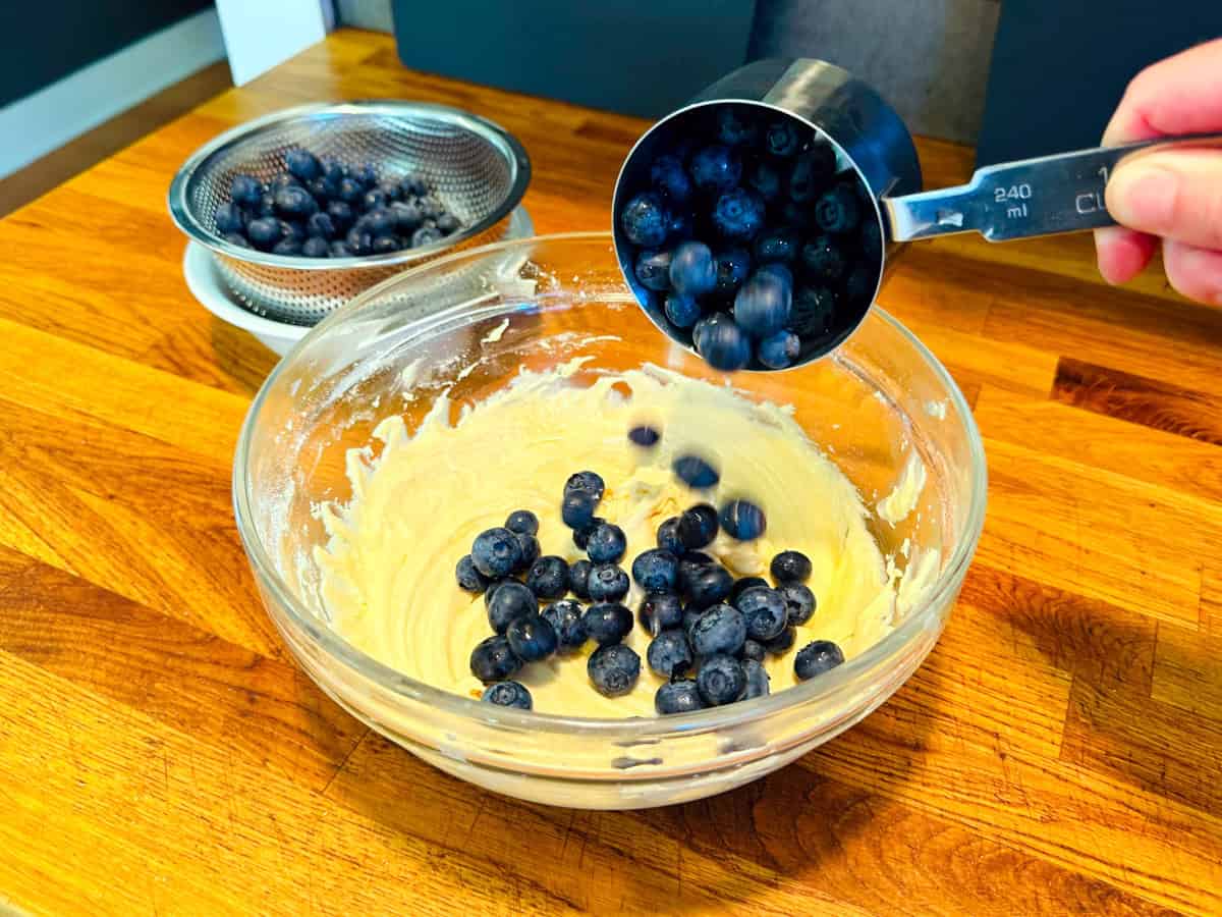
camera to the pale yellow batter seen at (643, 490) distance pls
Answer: Seen from the camera, the pale yellow batter seen at (643, 490) lies at a depth of 52.6 centimetres.
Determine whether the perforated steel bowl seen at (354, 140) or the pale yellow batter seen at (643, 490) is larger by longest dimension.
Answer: If the perforated steel bowl seen at (354, 140) and the pale yellow batter seen at (643, 490) were placed side by side, the bigger would be the pale yellow batter.
